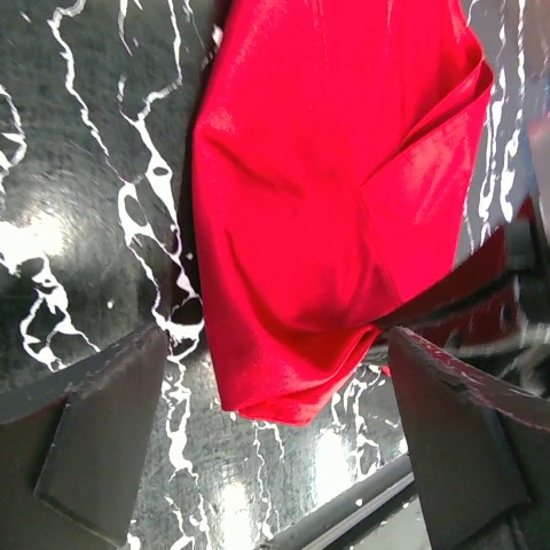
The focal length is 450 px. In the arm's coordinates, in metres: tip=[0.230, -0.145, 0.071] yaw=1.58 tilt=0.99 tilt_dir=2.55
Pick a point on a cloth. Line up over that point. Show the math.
Cloth: pixel (338, 125)
Going straight down, the gripper lands at: (215, 319)
Error right in the picture ≈ 0.090 m
Error up in the picture ≈ 0.094 m
Picture right, in the arm's axes = (cos(yaw), sin(yaw)) = (cos(1.58), sin(1.58)) = (-0.009, 1.000)
Picture up, in the arm's axes = (-sin(yaw), cos(yaw)) = (-1.000, -0.009)
Move = error right · picture right + error up · picture up = 0.090 · (-0.009, 1.000) + 0.094 · (-1.000, -0.009) = (-0.095, 0.089) m
Goal = tip + move = (0.230, -0.145) + (-0.095, 0.089) = (0.135, -0.056) m
Length of the move = √((-0.095)² + 0.089²) = 0.130 m
Lined up to begin with (within 0.02 m)? 0.130 ≥ 0.02, so no
